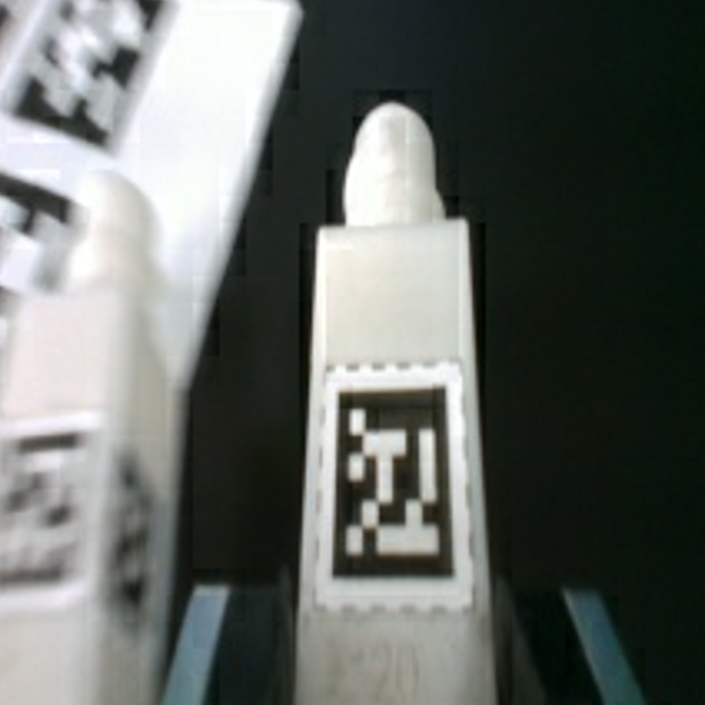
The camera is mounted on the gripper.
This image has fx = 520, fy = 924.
- Tell me the distance between the camera and the white tagged table leg near (394, 350). [millimetres] Number only.
= 88
- Please report the distance between the lens and the point at (241, 543). [millimetres] Number only.
= 131
- If I'm looking through this camera, how far away is the point at (34, 560)? [millimetres] Number only.
= 103
- Give me the range from the camera to the point at (566, 523). [millimetres] Number only.
= 125
- distance from the point at (241, 543) to the white tagged table leg near (394, 350)? [millimetres] Number only.
= 62
